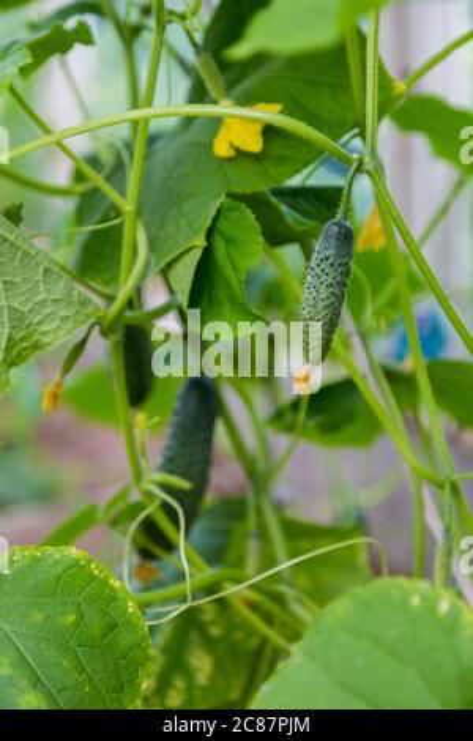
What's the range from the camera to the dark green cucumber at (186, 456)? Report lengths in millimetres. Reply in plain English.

In camera coordinates, the dark green cucumber at (186, 456) has a depth of 934 mm.

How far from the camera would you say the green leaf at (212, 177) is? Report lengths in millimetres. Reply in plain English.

Seen from the camera, the green leaf at (212, 177) lies at a depth of 798 mm.

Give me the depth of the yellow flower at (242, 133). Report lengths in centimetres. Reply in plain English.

The depth of the yellow flower at (242, 133) is 77.6 cm.

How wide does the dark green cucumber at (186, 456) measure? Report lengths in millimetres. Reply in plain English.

Edge to edge, the dark green cucumber at (186, 456) spans 27 mm.

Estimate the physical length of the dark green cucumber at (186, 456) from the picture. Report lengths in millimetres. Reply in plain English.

The longest visible dimension of the dark green cucumber at (186, 456) is 102 mm.

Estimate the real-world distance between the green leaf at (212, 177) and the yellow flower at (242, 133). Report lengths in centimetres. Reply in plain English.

As the crow flies, the green leaf at (212, 177) to the yellow flower at (242, 133) is 3.1 cm.

